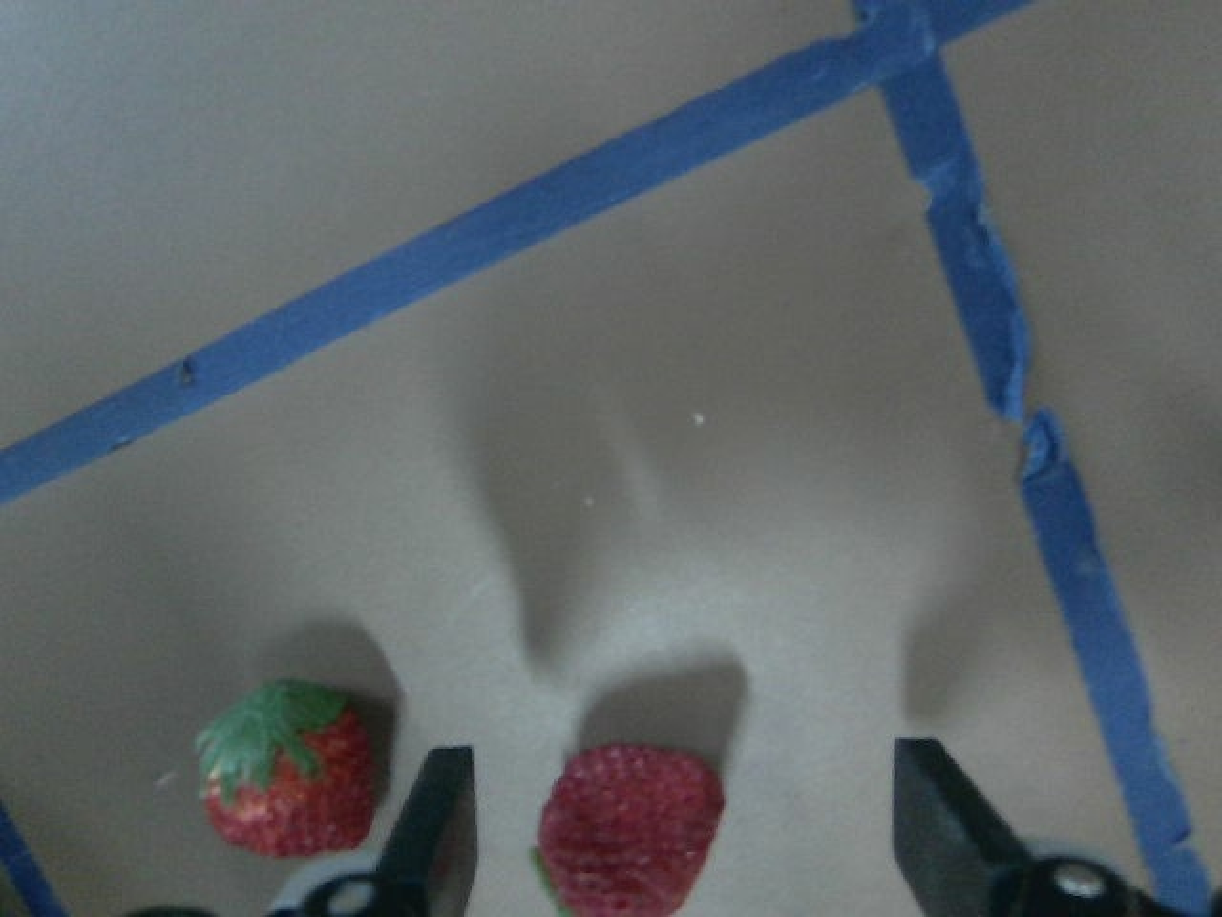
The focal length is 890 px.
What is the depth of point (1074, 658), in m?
0.155
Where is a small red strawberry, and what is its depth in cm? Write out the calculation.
Position in the image: (287, 763)
Edges: (275, 683), (297, 854)
Span in the image = √((297 - 275)² + (854 - 683)²) = 172 px
True span ≈ 3.1 cm
Depth = focal length × true span / span in the image = 890 × 3.1 / 172 = 16.0 cm
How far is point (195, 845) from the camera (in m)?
0.198
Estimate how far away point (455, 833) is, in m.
0.120
